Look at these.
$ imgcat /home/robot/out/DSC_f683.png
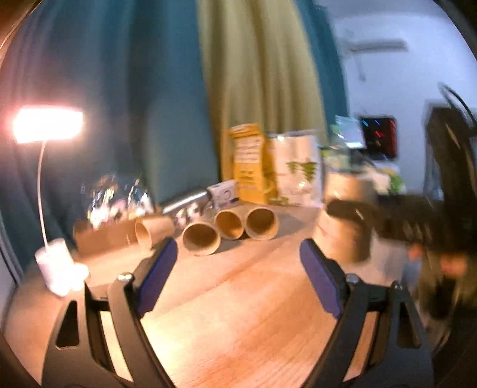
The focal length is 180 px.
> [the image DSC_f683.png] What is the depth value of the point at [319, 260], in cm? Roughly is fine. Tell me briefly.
Approximately 8 centimetres.
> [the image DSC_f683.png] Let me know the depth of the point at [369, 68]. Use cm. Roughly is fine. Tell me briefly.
About 153 centimetres.
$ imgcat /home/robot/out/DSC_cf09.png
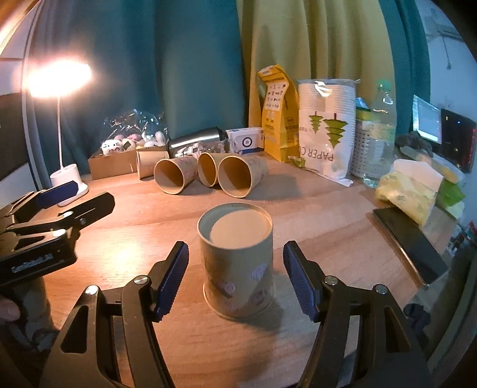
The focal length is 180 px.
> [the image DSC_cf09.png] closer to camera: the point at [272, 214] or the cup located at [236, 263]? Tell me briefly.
It looks like the cup located at [236, 263] is nearer.
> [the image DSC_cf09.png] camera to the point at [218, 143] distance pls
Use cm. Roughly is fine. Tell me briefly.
The point at [218, 143] sits about 41 centimetres away.
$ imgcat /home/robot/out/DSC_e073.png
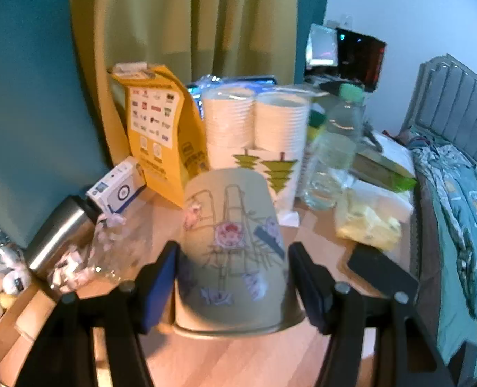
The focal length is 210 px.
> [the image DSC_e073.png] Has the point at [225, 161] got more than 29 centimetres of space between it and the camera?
Nope
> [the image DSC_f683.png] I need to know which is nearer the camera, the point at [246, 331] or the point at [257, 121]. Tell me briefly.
The point at [246, 331] is closer.
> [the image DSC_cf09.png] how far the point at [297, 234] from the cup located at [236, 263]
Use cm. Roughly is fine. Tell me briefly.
The distance is about 14 centimetres.
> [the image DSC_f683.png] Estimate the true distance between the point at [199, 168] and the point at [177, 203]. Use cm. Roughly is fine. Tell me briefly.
Roughly 12 centimetres in a straight line.
